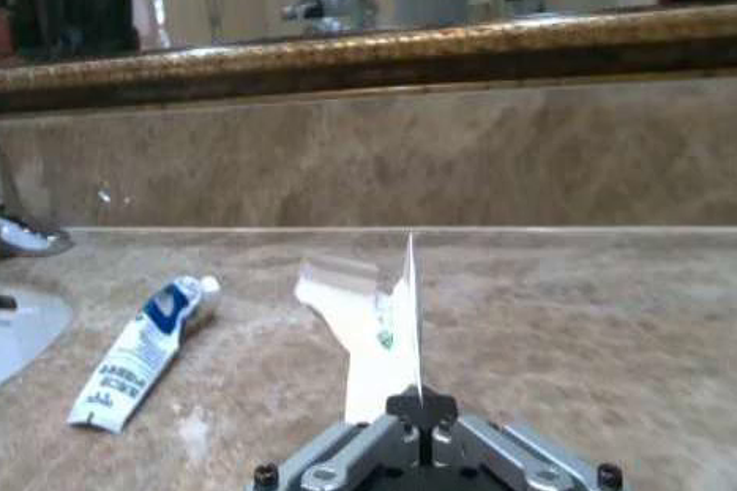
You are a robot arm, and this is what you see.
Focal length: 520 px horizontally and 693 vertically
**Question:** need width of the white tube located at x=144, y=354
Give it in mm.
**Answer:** 44 mm

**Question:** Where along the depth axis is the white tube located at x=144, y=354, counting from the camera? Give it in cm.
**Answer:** 40.9 cm

